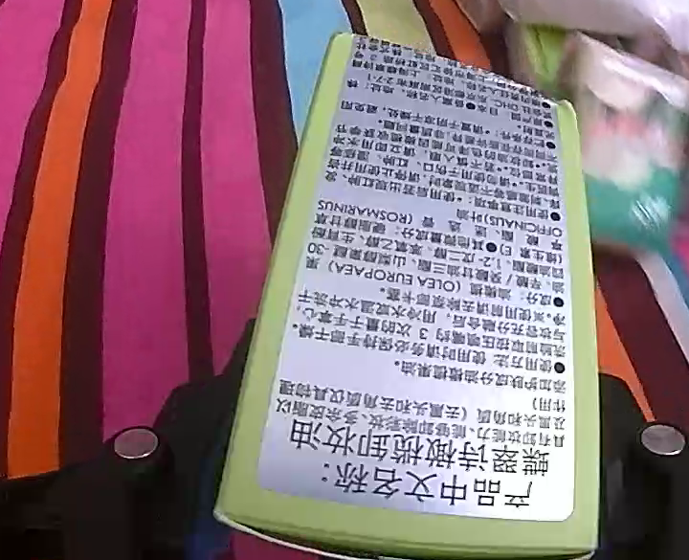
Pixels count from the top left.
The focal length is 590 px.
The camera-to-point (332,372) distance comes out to 0.07 meters.
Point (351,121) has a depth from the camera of 0.09 meters.
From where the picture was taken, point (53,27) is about 0.22 meters away.
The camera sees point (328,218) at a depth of 0.08 meters.
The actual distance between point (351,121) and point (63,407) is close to 0.12 meters.
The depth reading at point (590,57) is 0.18 meters.
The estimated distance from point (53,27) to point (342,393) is 0.24 meters.
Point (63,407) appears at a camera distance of 0.15 meters.
